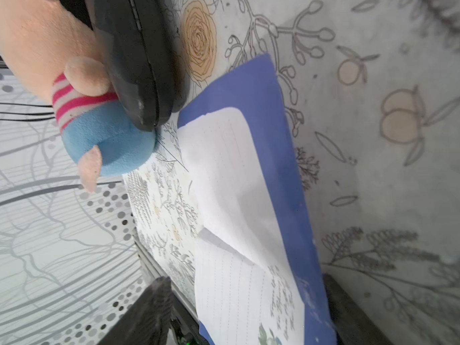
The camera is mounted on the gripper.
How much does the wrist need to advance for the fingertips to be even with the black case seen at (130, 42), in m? Approx. 0.075m.
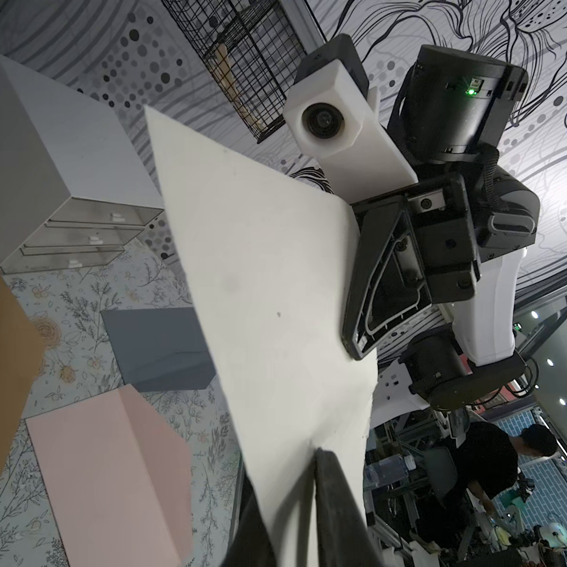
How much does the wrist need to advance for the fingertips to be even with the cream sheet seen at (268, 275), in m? Approx. 0.018m.
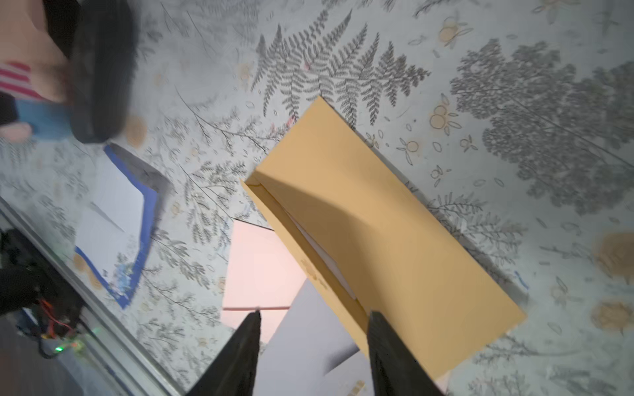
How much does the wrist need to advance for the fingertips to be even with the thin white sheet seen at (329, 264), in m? Approx. 0.085m.
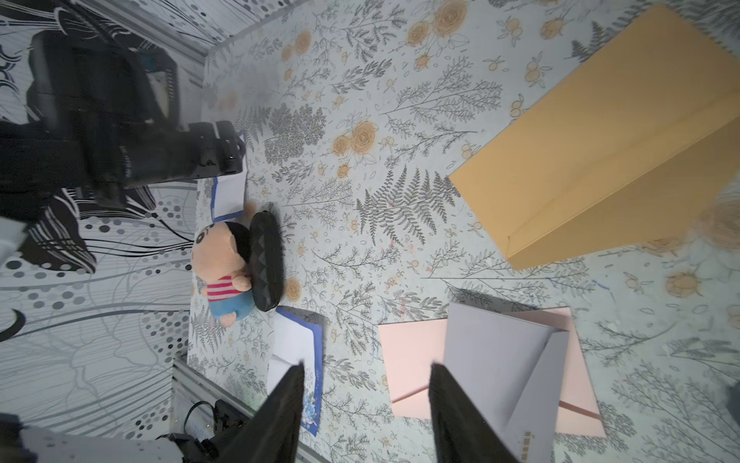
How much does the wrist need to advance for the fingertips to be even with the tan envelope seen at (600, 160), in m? Approx. 0.185m.
